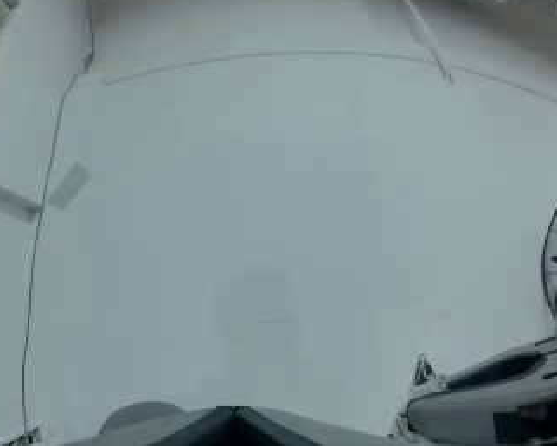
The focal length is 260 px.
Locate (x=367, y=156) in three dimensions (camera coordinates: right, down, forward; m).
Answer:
(0.346, -0.263, 1.030)

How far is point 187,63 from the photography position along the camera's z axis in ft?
3.735

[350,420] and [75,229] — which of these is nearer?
[350,420]

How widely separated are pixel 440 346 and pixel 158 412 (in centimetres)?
97.8

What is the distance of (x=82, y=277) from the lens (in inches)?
30.68

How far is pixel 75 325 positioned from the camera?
0.716 metres

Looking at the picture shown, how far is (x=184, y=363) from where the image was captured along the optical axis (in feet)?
2.360

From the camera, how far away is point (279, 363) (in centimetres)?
75.0

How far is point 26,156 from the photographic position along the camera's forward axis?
0.671 m

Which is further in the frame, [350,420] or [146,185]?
[146,185]

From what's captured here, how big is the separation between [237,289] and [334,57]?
1.159 m

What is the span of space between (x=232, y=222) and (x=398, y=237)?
0.593 meters

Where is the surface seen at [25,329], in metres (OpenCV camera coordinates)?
(-0.843, 0.321, 0.573)

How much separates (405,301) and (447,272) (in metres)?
0.215

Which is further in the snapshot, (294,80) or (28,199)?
(294,80)

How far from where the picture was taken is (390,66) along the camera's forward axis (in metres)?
1.231

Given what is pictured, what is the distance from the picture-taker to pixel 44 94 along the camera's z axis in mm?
781

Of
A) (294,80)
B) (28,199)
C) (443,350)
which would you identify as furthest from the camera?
(294,80)

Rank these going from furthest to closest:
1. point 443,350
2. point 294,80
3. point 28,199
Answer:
1. point 294,80
2. point 443,350
3. point 28,199

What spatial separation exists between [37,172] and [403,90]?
156.4cm

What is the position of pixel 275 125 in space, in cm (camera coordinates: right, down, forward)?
(-0.4, -38.8, 104.3)

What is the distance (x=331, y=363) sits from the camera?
0.763 m

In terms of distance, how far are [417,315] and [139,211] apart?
106.5cm
